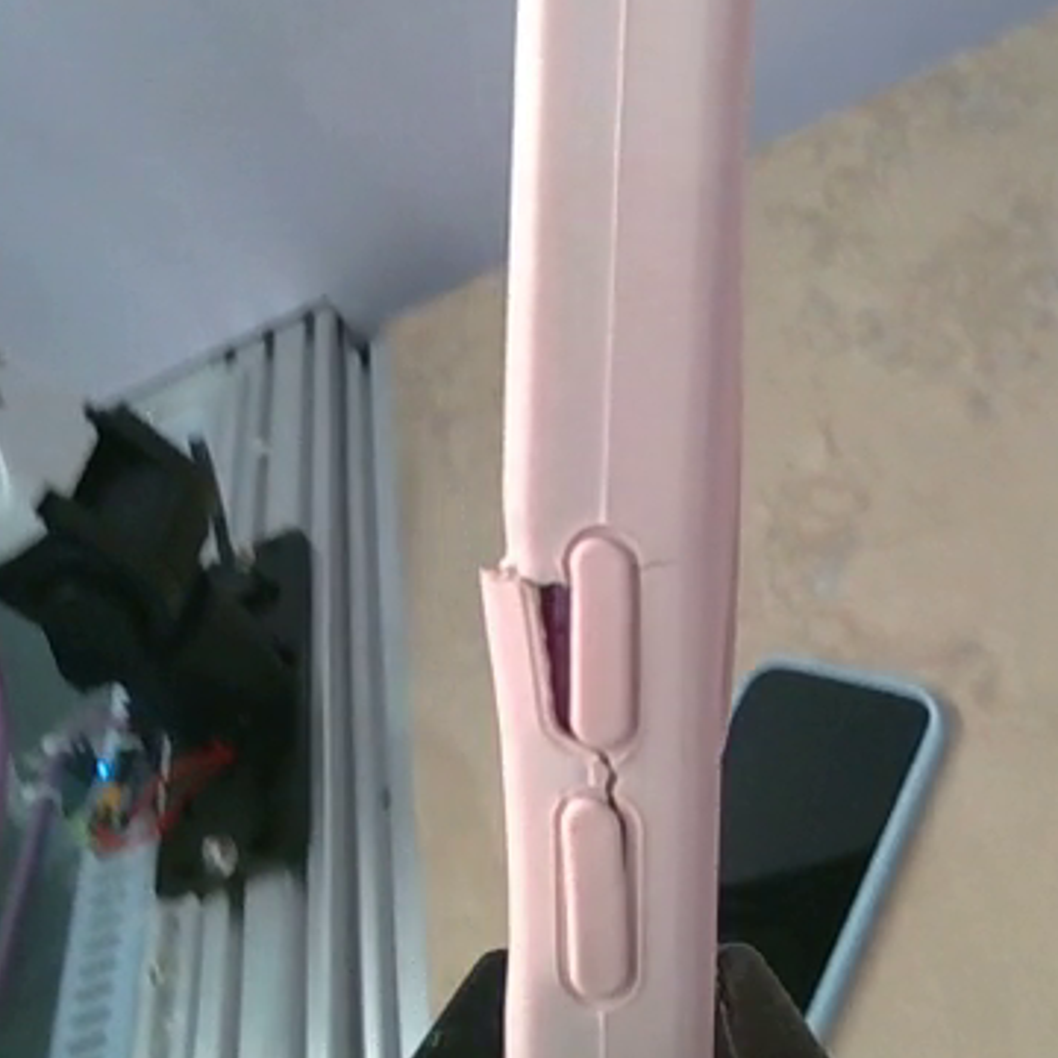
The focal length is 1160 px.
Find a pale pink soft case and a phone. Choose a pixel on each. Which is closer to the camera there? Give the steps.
Pale pink soft case: pixel (609, 595), depth ≈ 6.0 cm
Phone: pixel (833, 747), depth ≈ 39.4 cm
Comparison: 6.0 < 39.4
Answer: pale pink soft case
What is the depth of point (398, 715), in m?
0.501
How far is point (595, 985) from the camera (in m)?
0.062
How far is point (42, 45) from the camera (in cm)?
61.0
